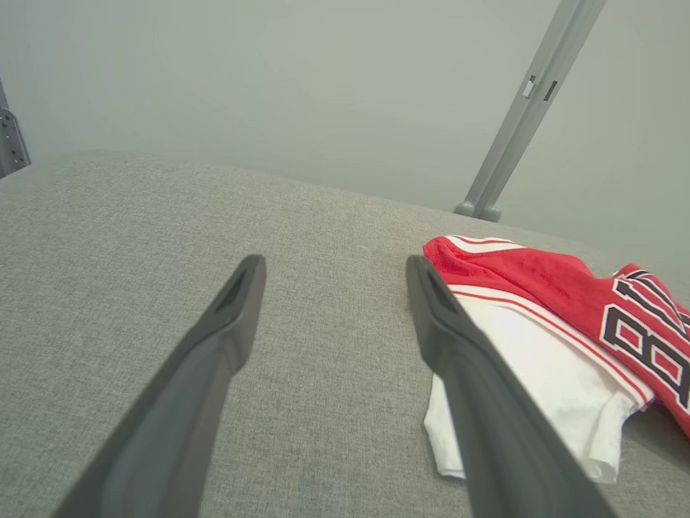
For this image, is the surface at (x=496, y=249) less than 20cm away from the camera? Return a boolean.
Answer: false
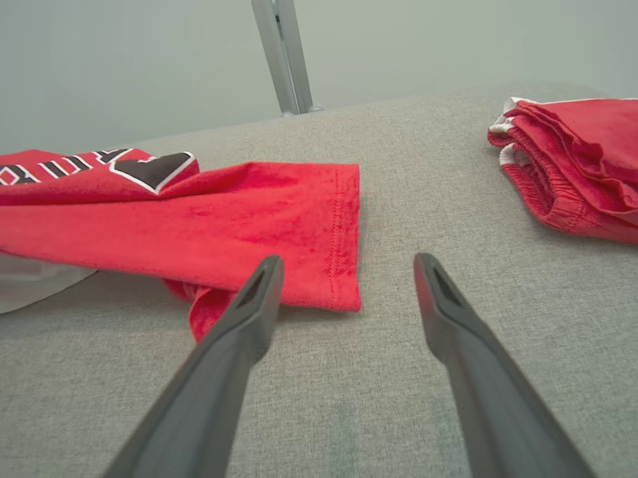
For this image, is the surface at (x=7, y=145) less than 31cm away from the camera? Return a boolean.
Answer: false
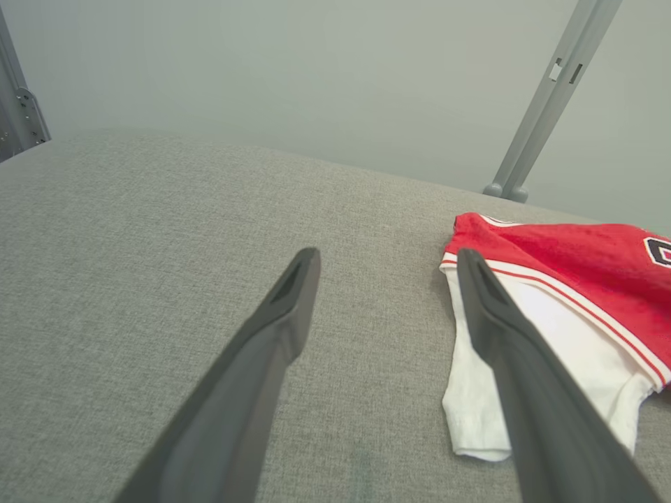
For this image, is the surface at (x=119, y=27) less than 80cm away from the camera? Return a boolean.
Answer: true
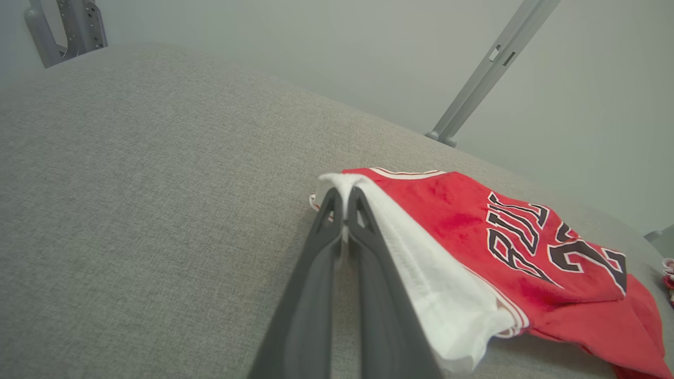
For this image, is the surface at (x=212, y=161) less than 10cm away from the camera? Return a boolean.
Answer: false
